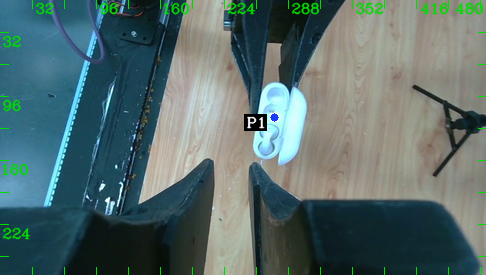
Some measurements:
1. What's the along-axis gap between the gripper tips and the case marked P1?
~62 millimetres
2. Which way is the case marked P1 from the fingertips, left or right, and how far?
right: 34 millimetres
